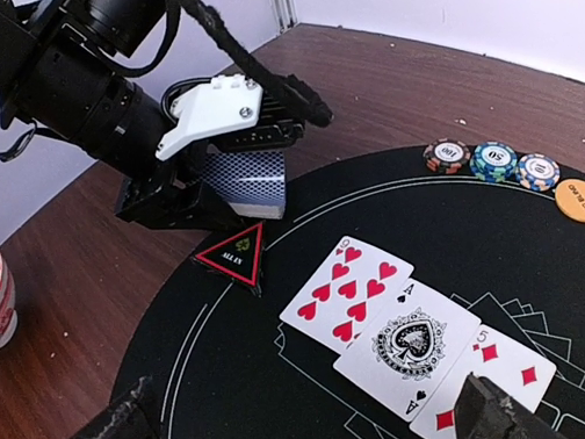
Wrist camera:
When pixel [138, 423] and pixel [239, 342] are compared by distance to the camera, the closer is pixel [138, 423].
The distance between the lens and pixel [238, 214] is 306 millimetres.
Between pixel [443, 170] and pixel [243, 423], the nearer to the camera turns out to be pixel [243, 423].
Measured from the camera, pixel [441, 259] is 276 millimetres away.
Looking through the camera, pixel [239, 431] is about 220 millimetres away.
The straight-line distance between pixel [239, 431] and pixel [138, 423] is 161 millimetres.
